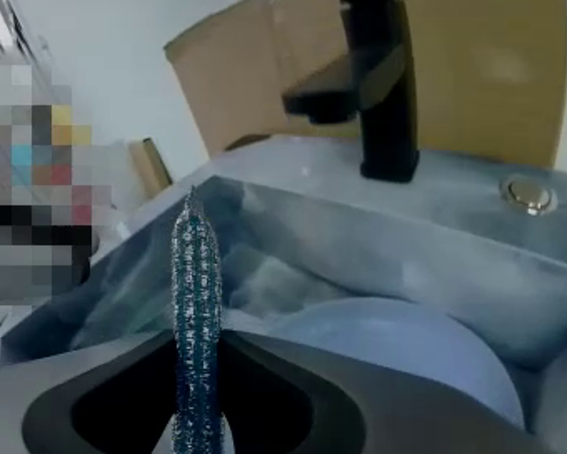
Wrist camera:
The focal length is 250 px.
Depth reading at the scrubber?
9.7 cm.
